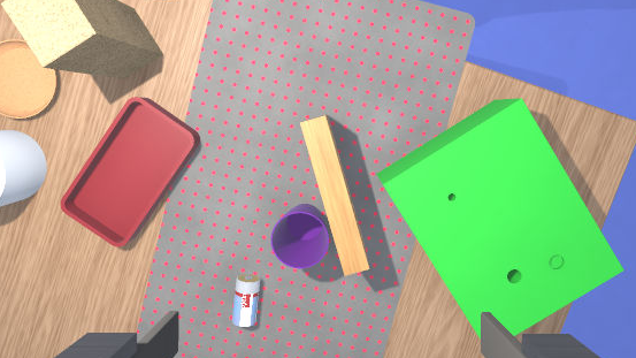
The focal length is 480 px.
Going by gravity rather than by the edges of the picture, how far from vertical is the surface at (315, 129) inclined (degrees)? 90 degrees
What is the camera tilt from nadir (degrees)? 9 degrees
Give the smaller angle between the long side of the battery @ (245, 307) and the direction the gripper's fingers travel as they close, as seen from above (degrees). 84 degrees
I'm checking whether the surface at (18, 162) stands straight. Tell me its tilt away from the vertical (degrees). 1 degree
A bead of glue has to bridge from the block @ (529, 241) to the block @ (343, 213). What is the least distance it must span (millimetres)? 34 mm
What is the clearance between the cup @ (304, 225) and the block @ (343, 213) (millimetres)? 5 mm
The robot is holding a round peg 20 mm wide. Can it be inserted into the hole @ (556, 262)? No
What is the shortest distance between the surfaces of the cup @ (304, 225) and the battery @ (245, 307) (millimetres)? 56 mm
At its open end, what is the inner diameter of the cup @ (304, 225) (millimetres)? 53 mm
